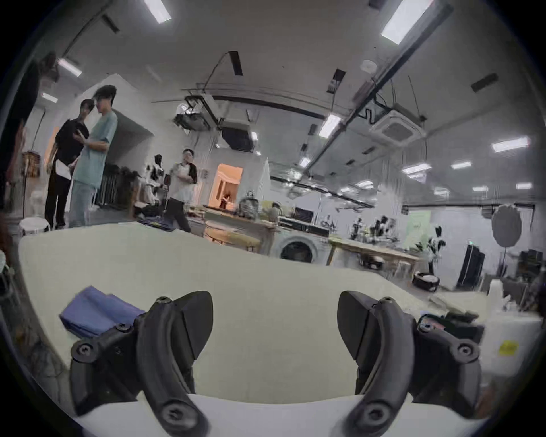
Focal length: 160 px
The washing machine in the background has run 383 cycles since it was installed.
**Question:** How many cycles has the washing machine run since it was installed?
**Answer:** The washing machine has run 383 cycles since it was installed.

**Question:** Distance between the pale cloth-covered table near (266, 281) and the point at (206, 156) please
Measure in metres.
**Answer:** 6.50 meters

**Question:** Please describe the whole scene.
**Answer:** Two dark robot grippers reach over a large, pale tabletop with a piece of cloth lying on the left. Behind it is a big indoor workspace with people standing on the left, a front-loading washing machine, and more tables with objects on them. Bright rectangular lights and dark pipes run across the ceiling.

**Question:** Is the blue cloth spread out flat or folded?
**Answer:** Folded

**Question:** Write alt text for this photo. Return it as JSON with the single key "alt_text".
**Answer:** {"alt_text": "Wide-angle view over a pale tabletop with two dark robot grippers in front and people standing in a large, brightly lit workspace behind."}

